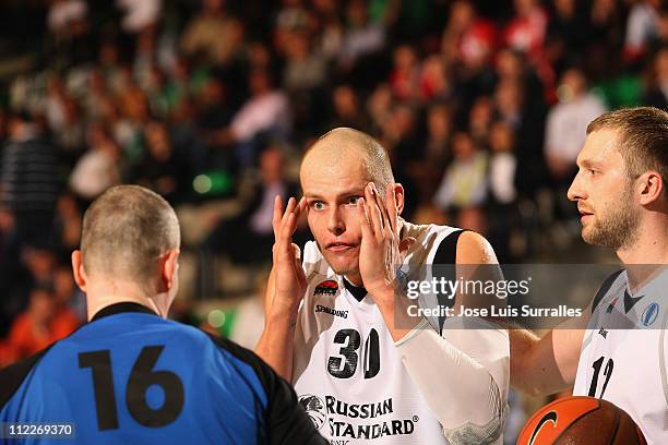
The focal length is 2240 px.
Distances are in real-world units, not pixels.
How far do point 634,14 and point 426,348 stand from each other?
13.2m

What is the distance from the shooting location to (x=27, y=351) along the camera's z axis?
19687 millimetres

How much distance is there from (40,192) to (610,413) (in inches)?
643

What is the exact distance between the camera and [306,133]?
2327cm

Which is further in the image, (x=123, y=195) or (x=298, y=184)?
(x=298, y=184)

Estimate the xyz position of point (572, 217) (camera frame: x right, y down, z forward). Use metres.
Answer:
(1.90, -0.04, 17.83)

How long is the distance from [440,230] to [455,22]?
598 inches

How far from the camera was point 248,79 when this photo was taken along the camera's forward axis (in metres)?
25.2

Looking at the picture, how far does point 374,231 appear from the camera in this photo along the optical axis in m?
7.44

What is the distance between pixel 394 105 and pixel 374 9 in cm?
378

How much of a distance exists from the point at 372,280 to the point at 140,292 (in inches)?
38.5

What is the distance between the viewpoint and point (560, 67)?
20109mm

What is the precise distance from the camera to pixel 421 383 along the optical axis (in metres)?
7.23

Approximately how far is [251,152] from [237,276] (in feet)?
7.73

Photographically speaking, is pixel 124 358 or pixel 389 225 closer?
pixel 124 358

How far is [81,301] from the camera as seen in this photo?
2006cm

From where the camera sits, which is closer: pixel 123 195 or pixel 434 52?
pixel 123 195

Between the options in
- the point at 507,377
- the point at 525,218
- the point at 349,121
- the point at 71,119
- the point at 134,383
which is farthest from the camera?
the point at 71,119

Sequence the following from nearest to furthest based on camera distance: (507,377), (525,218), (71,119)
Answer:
(507,377)
(525,218)
(71,119)

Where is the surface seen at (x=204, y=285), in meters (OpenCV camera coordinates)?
(-1.19, 0.58, 20.58)

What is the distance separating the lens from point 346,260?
25.7ft

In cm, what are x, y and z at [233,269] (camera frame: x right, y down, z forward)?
(-94, 44, 2078)

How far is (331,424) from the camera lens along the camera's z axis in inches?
311
